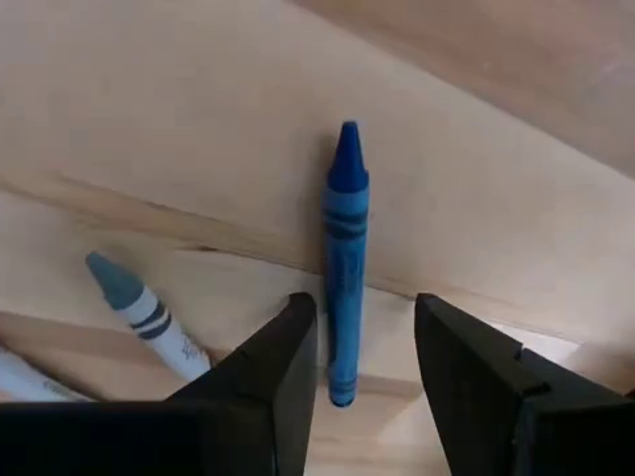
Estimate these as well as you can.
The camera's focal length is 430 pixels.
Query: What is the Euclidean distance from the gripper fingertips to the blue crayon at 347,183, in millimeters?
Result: 42 millimeters
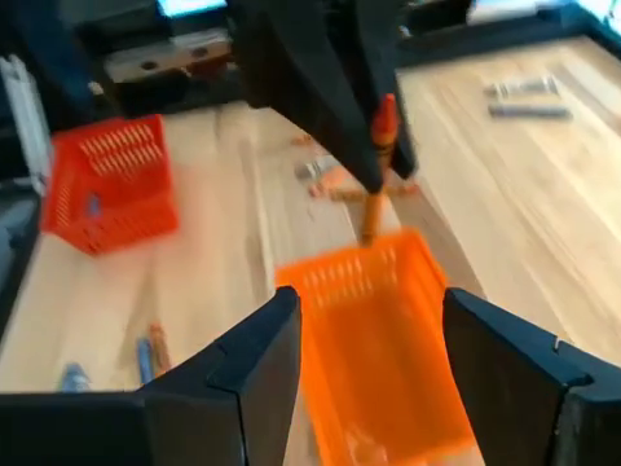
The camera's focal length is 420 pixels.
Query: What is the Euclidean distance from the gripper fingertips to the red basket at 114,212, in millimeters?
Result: 334 millimeters
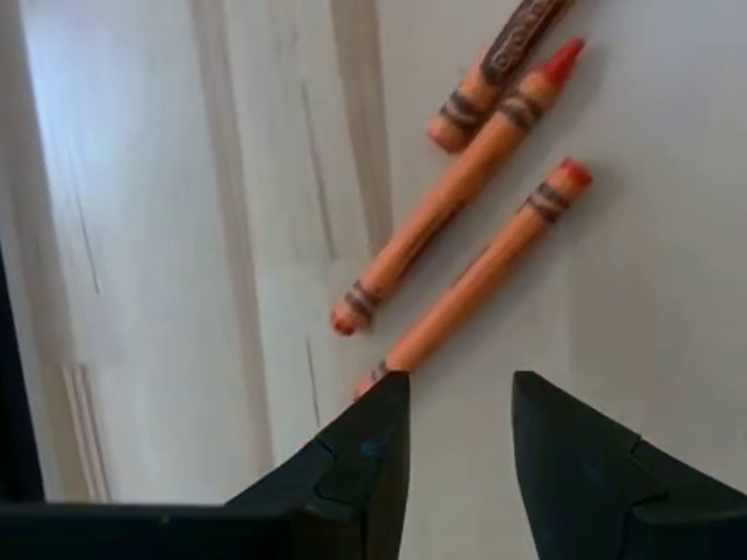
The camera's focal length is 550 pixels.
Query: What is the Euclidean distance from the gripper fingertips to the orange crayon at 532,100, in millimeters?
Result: 68 millimeters
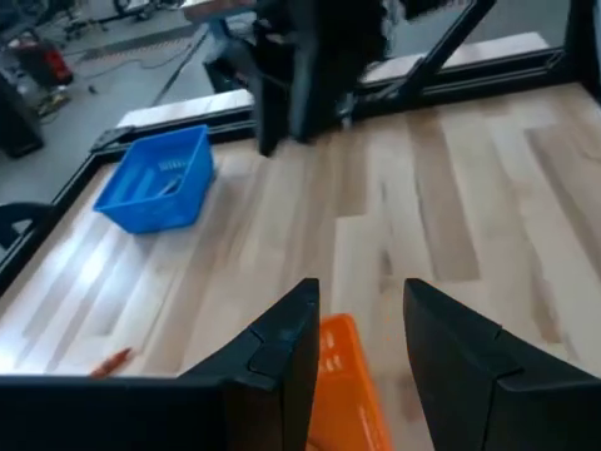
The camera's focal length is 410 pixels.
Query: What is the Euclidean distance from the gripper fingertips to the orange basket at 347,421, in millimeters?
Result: 213 millimeters
